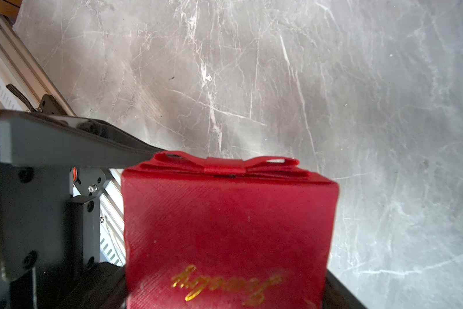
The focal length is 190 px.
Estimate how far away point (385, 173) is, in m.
0.187
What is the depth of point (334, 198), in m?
0.072
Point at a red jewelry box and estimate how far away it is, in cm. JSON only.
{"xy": [229, 223], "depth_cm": 7.4}
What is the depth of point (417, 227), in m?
0.181
